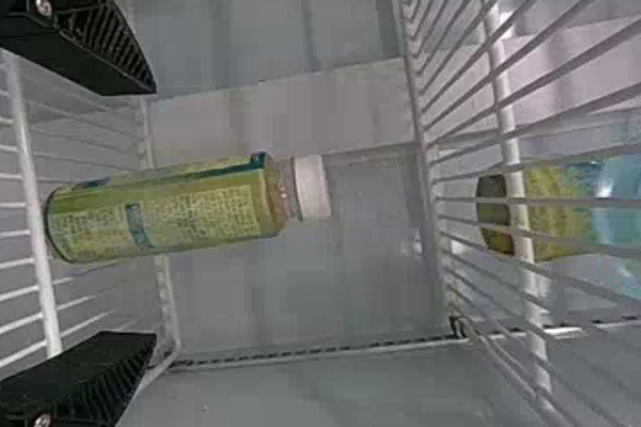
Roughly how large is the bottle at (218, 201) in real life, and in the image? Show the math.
Real span ≈ 17.7 cm
Edge pixels: (46, 229), (326, 185)
Apparent span = √((326 - 46)² + (229 - 185)²) = 283 px
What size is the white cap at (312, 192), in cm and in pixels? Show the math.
Real span ≈ 3.8 cm
Edge pixels: (307, 156), (317, 218)
Apparent span = √((317 - 307)² + (218 - 156)²) = 63 px
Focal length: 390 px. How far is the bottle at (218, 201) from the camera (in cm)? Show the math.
Depth = focal length · real span / apparent span = 390 · 17.7 / 283 = 24.4 cm
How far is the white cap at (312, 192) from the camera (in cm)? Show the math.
Depth = focal length · real span / apparent span = 390 · 3.8 / 63 = 23.5 cm
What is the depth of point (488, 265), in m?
0.39
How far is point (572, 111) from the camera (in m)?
0.15
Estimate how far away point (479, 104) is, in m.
0.37
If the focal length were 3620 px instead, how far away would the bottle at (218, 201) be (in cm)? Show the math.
Depth = focal length · real span / apparent span = 3620 · 17.7 / 283 = 226.4 cm
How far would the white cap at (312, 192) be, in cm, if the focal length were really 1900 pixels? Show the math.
Depth = focal length · real span / apparent span = 1900 · 3.8 / 63 = 114.6 cm
